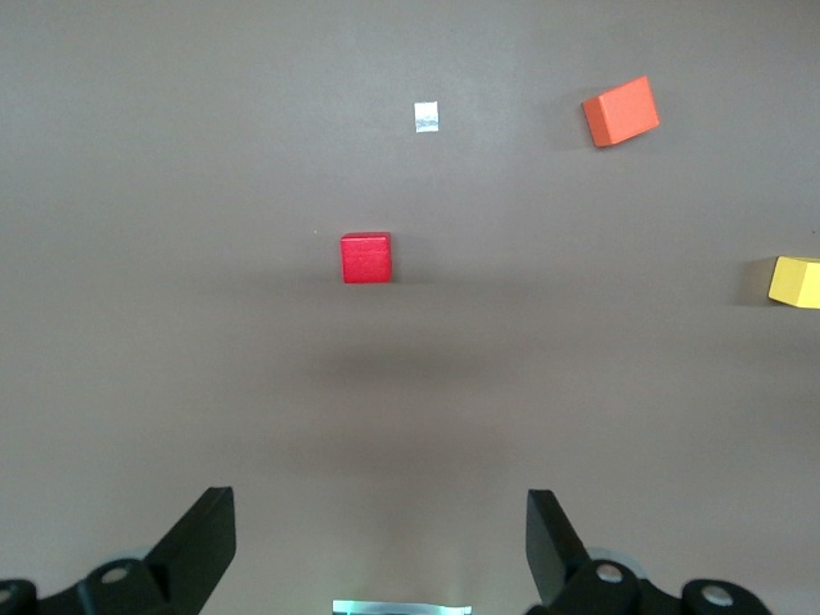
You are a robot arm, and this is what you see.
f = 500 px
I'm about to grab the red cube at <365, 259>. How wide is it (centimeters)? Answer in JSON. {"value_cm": 5}
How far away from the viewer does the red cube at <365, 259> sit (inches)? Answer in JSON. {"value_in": 20}
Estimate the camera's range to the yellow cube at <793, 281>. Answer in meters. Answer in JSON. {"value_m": 0.54}
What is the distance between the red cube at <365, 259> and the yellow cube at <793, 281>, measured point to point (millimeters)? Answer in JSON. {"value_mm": 471}
